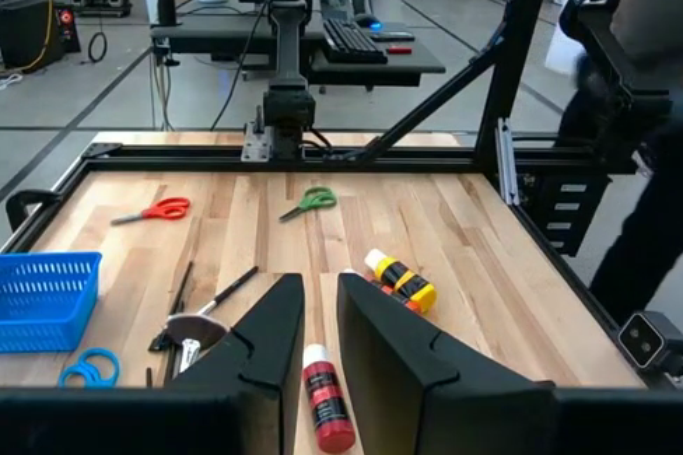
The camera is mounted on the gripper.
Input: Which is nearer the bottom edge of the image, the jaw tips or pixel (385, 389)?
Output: pixel (385, 389)
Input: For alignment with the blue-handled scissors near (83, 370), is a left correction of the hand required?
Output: yes
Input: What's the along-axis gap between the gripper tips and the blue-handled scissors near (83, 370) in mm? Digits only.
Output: 279
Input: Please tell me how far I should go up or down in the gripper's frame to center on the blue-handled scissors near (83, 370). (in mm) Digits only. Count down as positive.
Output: 253
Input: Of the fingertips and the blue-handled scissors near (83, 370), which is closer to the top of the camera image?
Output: the fingertips
